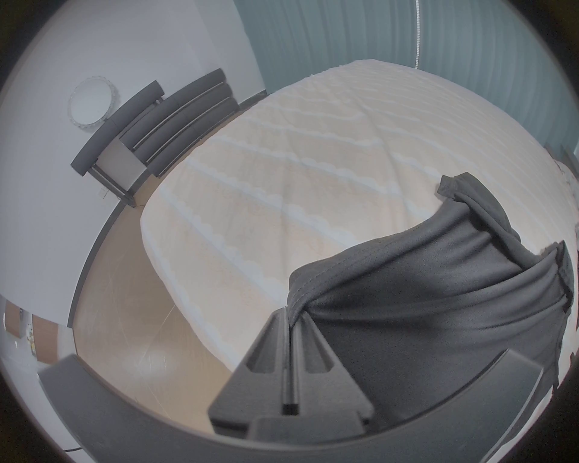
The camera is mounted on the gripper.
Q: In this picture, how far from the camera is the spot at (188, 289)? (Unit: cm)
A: Close to 15.2 cm.
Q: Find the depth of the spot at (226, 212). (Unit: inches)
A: I'd say 7.2 in.
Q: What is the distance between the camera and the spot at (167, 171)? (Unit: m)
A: Around 1.239 m.
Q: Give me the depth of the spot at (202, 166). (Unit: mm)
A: I'd estimate 245 mm.
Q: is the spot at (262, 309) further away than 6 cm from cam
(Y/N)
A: Y
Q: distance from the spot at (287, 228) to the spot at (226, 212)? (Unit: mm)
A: Around 82 mm.
